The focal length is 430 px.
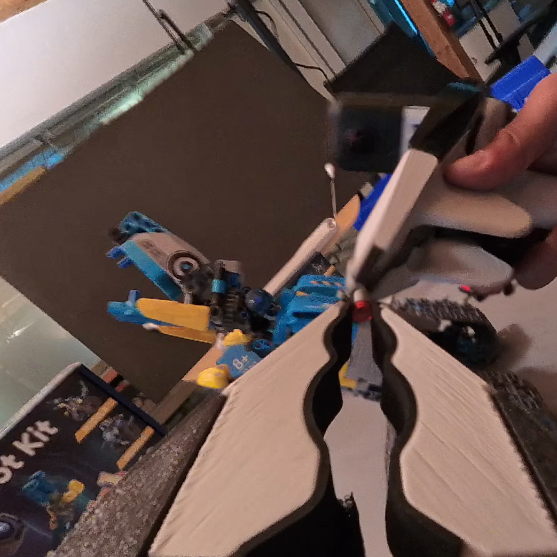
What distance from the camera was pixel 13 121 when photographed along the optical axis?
3.940m

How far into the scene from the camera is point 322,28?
5381mm

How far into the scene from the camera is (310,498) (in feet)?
0.218

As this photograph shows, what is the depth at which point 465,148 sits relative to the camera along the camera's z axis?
0.648 ft

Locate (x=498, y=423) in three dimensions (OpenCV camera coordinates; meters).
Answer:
(0.044, 0.029, 0.076)

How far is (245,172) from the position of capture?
597mm

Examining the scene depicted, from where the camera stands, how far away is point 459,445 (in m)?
0.072

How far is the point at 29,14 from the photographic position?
415.9cm

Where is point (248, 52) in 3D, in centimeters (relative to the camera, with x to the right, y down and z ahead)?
(-2.6, -29.3, 66.4)

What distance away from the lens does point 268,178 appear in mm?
594

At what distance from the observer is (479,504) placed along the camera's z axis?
0.197 ft
